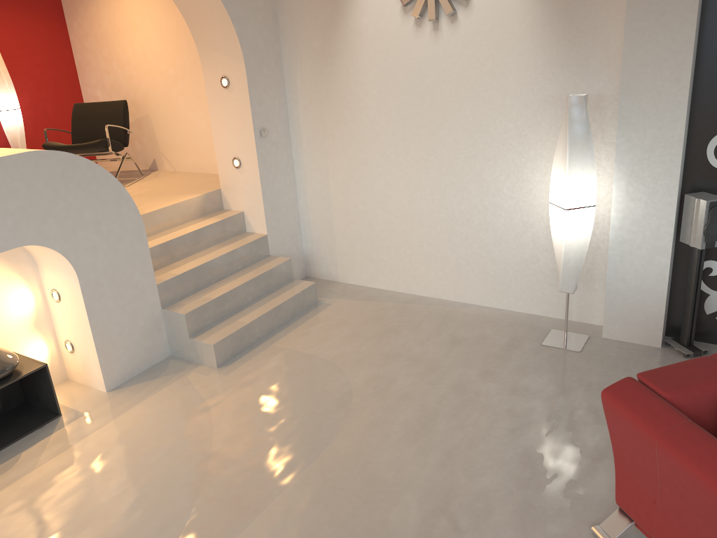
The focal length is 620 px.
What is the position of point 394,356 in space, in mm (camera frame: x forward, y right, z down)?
(4607, 268, 647)

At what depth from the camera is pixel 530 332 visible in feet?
15.8

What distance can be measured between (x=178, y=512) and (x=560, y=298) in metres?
3.23

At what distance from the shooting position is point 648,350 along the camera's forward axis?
174 inches

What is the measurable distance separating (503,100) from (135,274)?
118 inches

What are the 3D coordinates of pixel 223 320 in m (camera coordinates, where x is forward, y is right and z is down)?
(4.95, -1.07, 0.41)

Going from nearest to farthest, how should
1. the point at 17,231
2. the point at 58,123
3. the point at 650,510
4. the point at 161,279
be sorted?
the point at 650,510
the point at 17,231
the point at 161,279
the point at 58,123

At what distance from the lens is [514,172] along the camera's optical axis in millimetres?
4777

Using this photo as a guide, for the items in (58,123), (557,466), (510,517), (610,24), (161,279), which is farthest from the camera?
(58,123)

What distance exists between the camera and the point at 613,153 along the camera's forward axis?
435cm

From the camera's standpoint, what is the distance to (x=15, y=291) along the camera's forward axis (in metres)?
4.22

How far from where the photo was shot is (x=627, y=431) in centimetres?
263

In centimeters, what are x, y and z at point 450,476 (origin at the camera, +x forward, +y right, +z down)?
(333, 49, 111)

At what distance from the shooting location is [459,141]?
4927mm

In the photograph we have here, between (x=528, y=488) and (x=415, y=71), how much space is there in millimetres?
3231

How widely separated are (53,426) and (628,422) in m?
3.48

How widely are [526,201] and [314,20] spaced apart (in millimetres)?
2340

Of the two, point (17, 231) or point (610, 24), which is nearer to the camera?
point (17, 231)

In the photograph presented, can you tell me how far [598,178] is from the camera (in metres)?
4.46

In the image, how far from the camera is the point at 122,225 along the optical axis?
14.3ft

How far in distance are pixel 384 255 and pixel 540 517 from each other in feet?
10.0

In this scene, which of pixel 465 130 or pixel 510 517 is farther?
pixel 465 130

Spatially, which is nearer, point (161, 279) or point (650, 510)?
point (650, 510)
